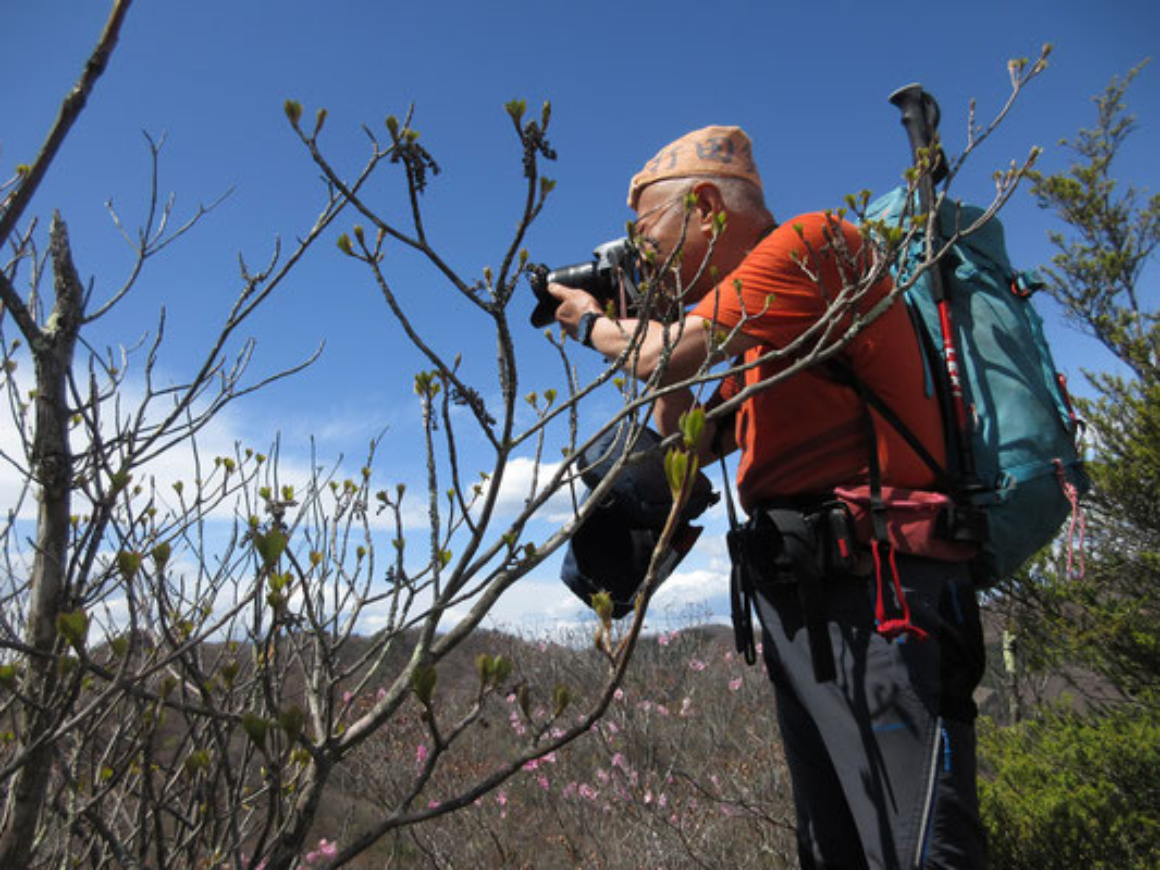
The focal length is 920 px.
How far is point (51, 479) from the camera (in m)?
1.104
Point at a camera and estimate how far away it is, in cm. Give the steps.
Location: (590, 279)
Opposite edges: (536, 294), (638, 268)
Apparent span = sqrt((638 - 536)^2 + (294 - 268)^2) = 105 px
Actual span: about 16.4 cm
Depth = focal length * actual span / apparent span = 920 * 16.4 / 105 = 143.7 cm
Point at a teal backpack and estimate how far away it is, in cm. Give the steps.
Location: (995, 392)
Opposite edges: (943, 205), (1030, 553)
Apparent span = sqrt((1030 - 943)^2 + (553 - 205)^2) = 359 px
Actual span: about 46.6 cm
Depth = focal length * actual span / apparent span = 920 * 46.6 / 359 = 119.4 cm
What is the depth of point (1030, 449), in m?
1.167
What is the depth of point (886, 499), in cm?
115.1
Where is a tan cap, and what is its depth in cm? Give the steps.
Location: (699, 159)
Opposite edges: (630, 183), (751, 146)
Apparent span = sqrt((751 - 630)^2 + (183 - 146)^2) = 127 px
Actual span: about 19.2 cm
Depth = focal length * actual span / apparent span = 920 * 19.2 / 127 = 139.1 cm
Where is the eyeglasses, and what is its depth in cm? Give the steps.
Location: (649, 214)
Opposite edges: (636, 242), (686, 190)
Apparent span = sqrt((686 - 636)^2 + (242 - 190)^2) = 72 px
Actual span: about 10.6 cm
Depth = focal length * actual span / apparent span = 920 * 10.6 / 72 = 135.4 cm
